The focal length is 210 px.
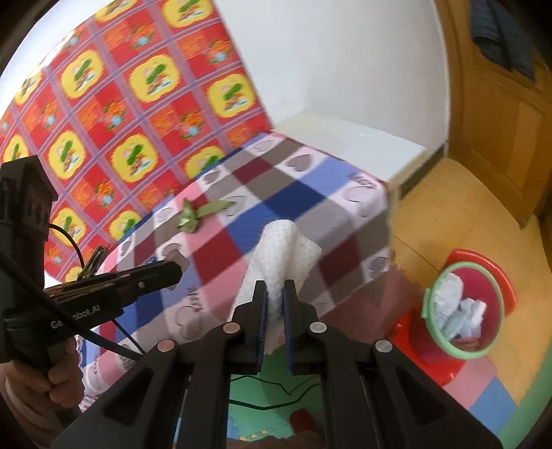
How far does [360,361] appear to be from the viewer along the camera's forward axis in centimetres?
6.0

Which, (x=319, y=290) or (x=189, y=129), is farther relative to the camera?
(x=189, y=129)

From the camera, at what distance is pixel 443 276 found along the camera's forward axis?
0.384 meters

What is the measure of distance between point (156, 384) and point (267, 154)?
461 millimetres

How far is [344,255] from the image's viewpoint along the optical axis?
1.001ft

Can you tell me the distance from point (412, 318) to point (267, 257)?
66.5 cm

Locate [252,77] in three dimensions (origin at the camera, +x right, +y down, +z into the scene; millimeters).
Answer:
(-63, -404, 449)

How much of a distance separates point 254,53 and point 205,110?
8.10 inches

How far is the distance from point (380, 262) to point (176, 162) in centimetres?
52.8

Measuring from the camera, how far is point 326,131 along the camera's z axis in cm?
43.5

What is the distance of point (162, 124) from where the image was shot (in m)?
0.414

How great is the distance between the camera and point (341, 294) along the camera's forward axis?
1.205ft

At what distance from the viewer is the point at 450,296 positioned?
14.01 inches

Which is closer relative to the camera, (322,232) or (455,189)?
(322,232)

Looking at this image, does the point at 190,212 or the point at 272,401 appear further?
the point at 272,401

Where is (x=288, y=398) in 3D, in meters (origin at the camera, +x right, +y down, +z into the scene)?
(0.052, 0.713, 0.704)

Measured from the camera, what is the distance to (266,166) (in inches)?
16.42

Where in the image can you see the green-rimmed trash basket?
(464, 307)
